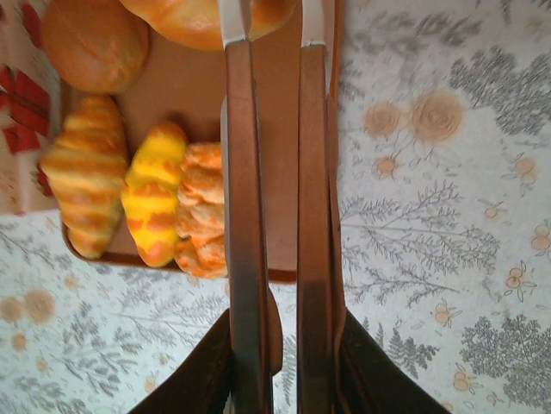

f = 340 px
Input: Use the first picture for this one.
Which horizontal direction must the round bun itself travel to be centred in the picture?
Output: right
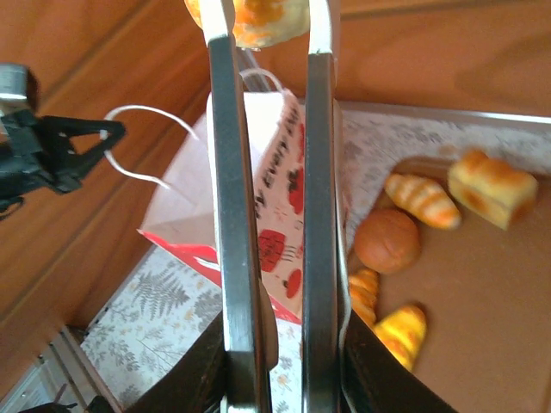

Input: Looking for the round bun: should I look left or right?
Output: right
